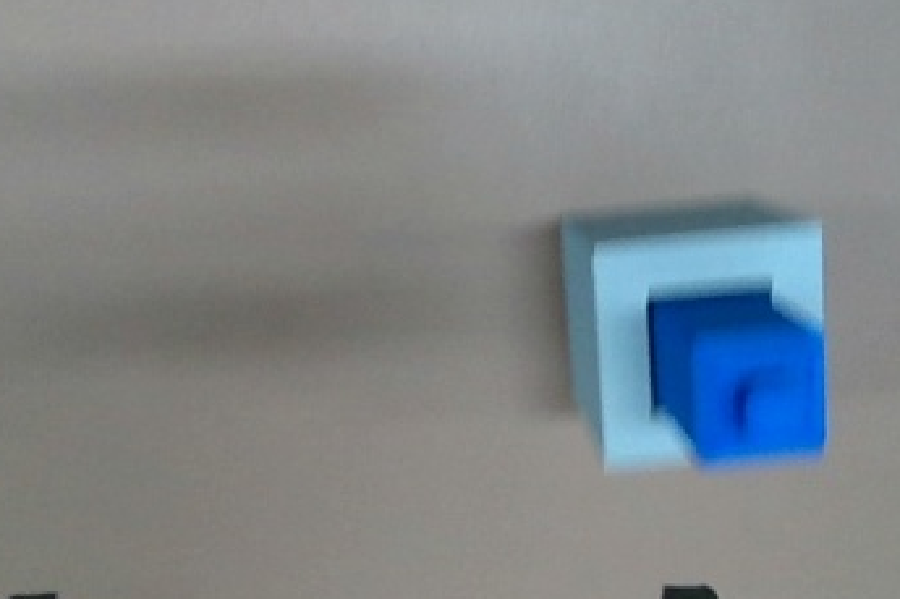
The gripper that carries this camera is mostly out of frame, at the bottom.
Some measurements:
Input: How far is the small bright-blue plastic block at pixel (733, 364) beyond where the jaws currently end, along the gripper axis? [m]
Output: For the fingertips to be even with the small bright-blue plastic block at pixel (733, 364), the arm must advance 0.195 m.
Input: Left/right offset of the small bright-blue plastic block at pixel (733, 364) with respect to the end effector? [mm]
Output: Measured sideways from the fingers, the position of the small bright-blue plastic block at pixel (733, 364) is 112 mm right.
